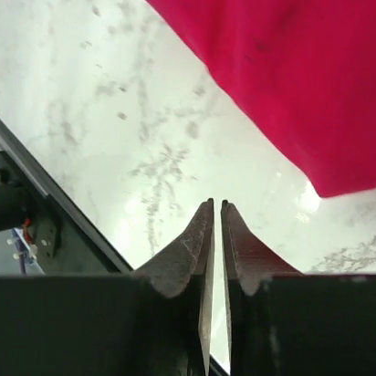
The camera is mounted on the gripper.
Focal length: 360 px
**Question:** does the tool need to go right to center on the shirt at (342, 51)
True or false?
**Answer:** True

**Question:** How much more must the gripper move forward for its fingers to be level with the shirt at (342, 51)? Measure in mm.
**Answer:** 58 mm

